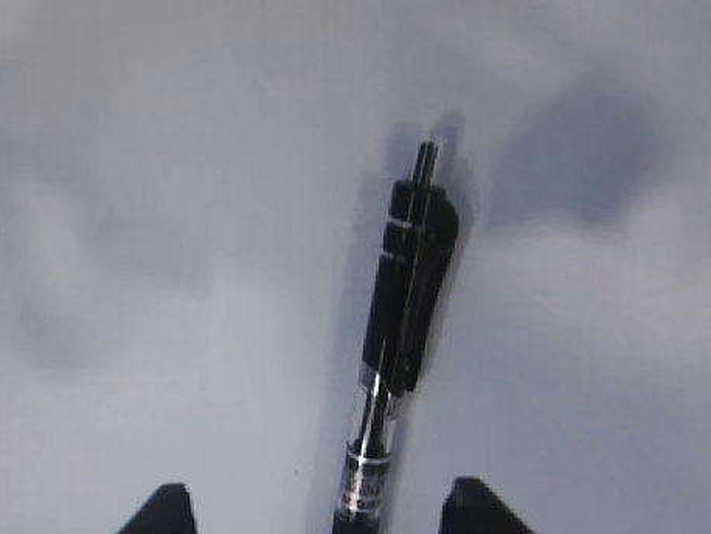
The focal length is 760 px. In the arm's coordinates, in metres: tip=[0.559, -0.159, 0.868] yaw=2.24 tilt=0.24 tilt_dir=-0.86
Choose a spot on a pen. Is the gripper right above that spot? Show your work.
Pen: pixel (421, 228)
Where the gripper would land: (371, 341)
Error right in the image ~ 0.009 m
Error up in the image ~ 0.027 m
Image right, in the arm's axes = (cos(yaw), sin(yaw)) = (cos(2.24), sin(2.24)) = (-0.620, 0.784)
Image up, in the arm's axes = (-sin(yaw), cos(yaw)) = (-0.784, -0.620)
Move = error right * image right + error up * image up = 0.009 * (-0.620, 0.784) + 0.027 * (-0.784, -0.620) = (-0.027, -0.010) m
Goal = tip + move = (0.559, -0.159) + (-0.027, -0.010) = (0.532, -0.169) m
Distance to move = sqrt((-0.027)**2 + (-0.010)**2) = 0.029 m
Lined up (within 0.02 m)? 0.029 >= 0.02, so no
